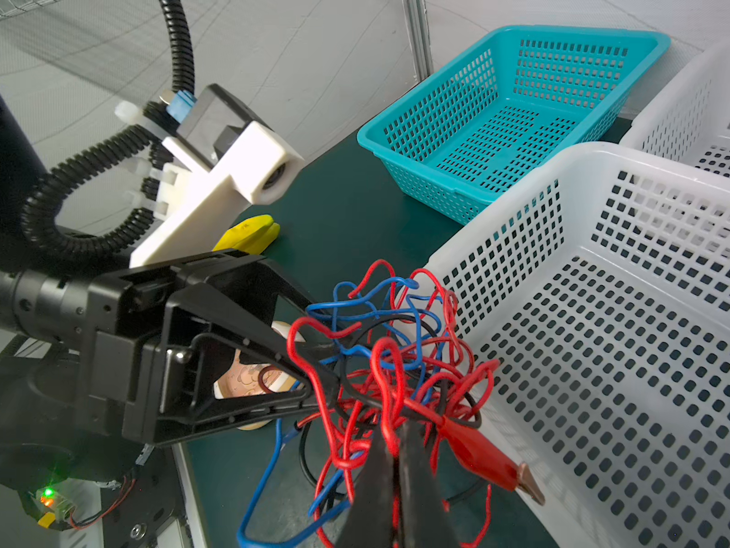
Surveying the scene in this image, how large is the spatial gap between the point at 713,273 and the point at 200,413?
1.246ft

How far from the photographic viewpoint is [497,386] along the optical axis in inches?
11.13

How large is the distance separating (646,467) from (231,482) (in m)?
0.36

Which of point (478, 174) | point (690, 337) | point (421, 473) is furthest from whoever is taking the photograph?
point (478, 174)

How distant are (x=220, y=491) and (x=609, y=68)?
69.0cm

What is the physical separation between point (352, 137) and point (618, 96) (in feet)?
1.55

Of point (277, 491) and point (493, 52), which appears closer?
point (277, 491)

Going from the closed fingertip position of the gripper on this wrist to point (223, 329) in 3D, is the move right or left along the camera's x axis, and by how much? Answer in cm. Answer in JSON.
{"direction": "left", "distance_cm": 7.0}

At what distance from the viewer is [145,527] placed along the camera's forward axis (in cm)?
32.3

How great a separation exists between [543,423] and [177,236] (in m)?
0.30

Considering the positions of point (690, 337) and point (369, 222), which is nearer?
point (690, 337)

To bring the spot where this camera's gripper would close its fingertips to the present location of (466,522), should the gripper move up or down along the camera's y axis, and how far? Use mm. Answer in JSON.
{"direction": "down", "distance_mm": 136}

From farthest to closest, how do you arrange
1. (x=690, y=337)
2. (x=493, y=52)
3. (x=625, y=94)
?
1. (x=493, y=52)
2. (x=625, y=94)
3. (x=690, y=337)

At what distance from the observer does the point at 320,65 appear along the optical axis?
1.971ft

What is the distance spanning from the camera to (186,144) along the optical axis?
153 mm

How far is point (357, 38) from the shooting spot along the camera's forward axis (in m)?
0.61

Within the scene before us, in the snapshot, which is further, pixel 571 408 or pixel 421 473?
pixel 571 408

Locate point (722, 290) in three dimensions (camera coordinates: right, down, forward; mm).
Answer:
(312, 14, 238)

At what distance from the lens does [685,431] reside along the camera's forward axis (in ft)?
0.71

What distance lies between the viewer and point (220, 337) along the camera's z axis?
139 millimetres

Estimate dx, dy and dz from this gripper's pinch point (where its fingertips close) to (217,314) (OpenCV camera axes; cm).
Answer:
(-6.9, -3.2, 4.1)

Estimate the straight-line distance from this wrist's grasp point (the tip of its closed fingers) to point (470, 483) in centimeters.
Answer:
21.3

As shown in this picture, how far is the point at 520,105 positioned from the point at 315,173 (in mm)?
401

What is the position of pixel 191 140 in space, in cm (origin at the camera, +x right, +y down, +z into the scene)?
(-8.0, -5.9, 15.2)

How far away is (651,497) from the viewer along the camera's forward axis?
0.21 m

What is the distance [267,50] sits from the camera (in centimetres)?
54.3

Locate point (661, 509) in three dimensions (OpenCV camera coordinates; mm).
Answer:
(209, 156, 201)
